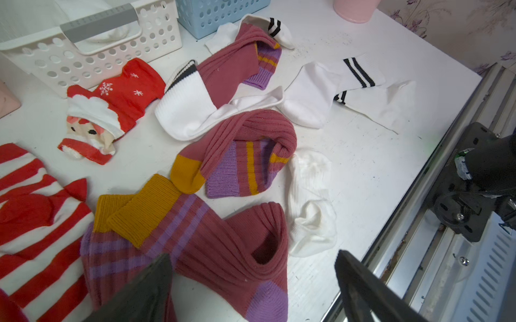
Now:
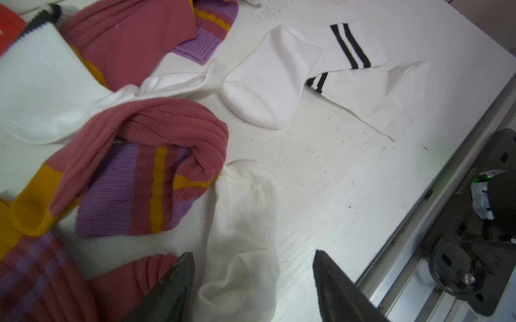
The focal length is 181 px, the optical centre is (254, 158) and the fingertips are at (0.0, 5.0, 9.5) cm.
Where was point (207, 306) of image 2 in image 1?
[300, 232]
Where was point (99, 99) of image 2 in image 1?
[210, 114]
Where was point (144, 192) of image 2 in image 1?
[243, 169]
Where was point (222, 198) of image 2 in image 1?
[297, 168]
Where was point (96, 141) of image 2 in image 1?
[230, 134]
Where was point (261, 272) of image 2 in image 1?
[327, 213]
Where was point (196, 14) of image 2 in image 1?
[257, 58]
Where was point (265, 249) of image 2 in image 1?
[326, 200]
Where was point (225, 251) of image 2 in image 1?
[302, 201]
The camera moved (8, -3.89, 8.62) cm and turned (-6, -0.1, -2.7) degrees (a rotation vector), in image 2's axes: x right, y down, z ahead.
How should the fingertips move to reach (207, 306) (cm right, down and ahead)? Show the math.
Match in image 1: (300, 232)
Lens distortion: small
Corrected for the turn = (300, 232) rotated by (6, 0.1, 2.7) degrees = (296, 213)
Disparity in y = 213 - 306 = -93 px
Pixels from centre = 213 - 158 = 55 px
Depth = (focal length * move down - pixels from centre * move ahead) / disparity = (181 * (-3.89) - 55 * 8.62) / (-93) = (-704.09 - 474.1) / (-93) = -1178.19 / (-93) = 12.7 cm
Right of the camera ~ -3.3 cm
Down from the camera ~ 9.7 cm
Offset = (right, down, depth) - fingertips = (-3.3, 9.7, 12.7) - (0.0, 5.0, 9.5) = (-3.3, 4.7, 3.2) cm
Between the fingers? no
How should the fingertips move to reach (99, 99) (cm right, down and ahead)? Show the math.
Match in image 1: (210, 114)
Lens distortion: small
Corrected for the turn = (210, 114) rotated by (6, 0.1, 2.7) degrees = (212, 91)
Disparity in x = 212 - 99 = 113 px
Pixels from centre = 212 - 254 = -42 px
Depth = (focal length * move right - pixels from centre * move ahead) / disparity = (181 * 8 - (-42) * 8.62) / 113 = (1448 - (-362.04)) / 113 = 1810.04 / 113 = 16.0 cm
Right of the camera ~ -13.8 cm
Down from the camera ~ -4.9 cm
Offset = (right, down, depth) - fingertips = (-13.8, -4.9, 16.0) - (0.0, 5.0, 9.5) = (-13.8, -9.9, 6.5) cm
Between the fingers? no
